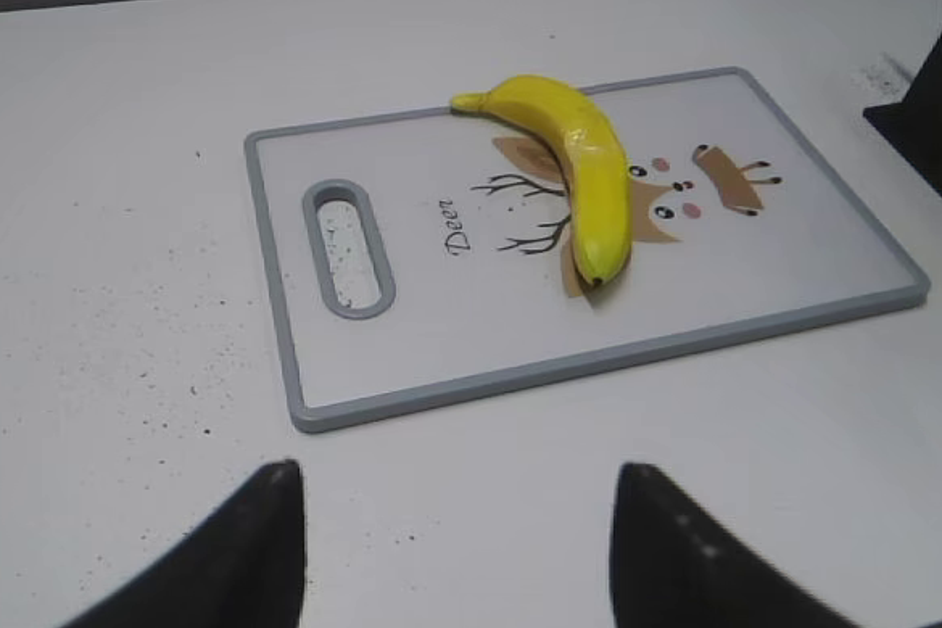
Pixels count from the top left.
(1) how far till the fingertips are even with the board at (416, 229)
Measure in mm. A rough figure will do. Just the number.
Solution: 362
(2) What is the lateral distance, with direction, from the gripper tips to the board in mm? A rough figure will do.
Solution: left by 22
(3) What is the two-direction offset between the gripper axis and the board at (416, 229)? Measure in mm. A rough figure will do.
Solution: left by 22; down by 47
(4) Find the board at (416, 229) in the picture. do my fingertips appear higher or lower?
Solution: lower
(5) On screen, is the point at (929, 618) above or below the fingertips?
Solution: below
